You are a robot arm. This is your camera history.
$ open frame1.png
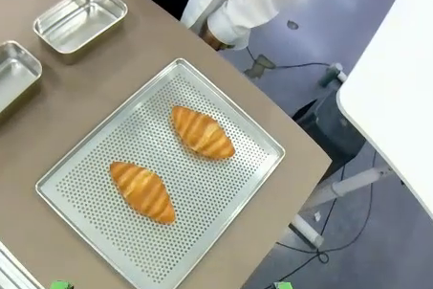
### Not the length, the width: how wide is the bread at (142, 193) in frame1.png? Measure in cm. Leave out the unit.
7.1

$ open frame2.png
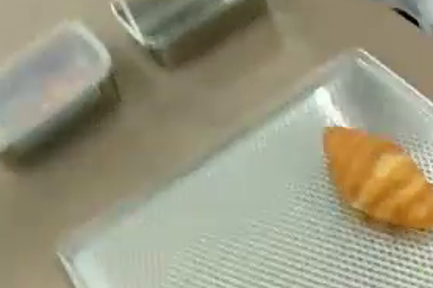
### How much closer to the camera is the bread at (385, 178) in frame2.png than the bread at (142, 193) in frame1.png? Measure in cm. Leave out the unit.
9.2

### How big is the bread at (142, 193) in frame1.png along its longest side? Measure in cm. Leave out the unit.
13.8

